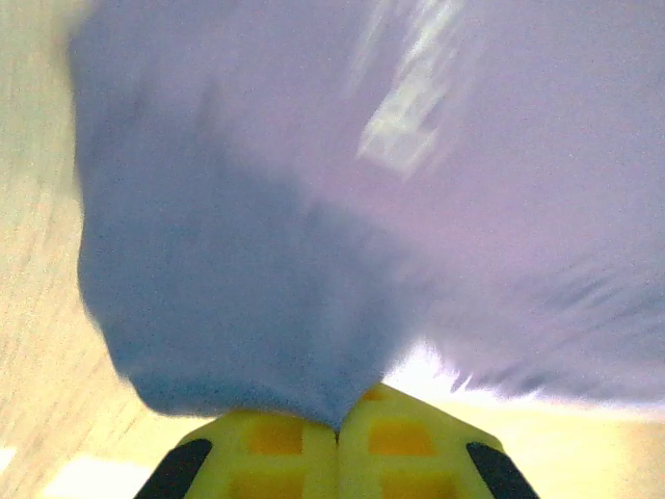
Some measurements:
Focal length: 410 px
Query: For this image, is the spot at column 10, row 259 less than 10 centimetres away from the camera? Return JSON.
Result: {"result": false}
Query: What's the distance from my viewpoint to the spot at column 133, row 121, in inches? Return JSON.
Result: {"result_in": 8.8}
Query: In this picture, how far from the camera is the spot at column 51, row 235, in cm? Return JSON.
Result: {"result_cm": 20.8}
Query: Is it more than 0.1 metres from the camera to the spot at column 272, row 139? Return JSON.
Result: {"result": true}
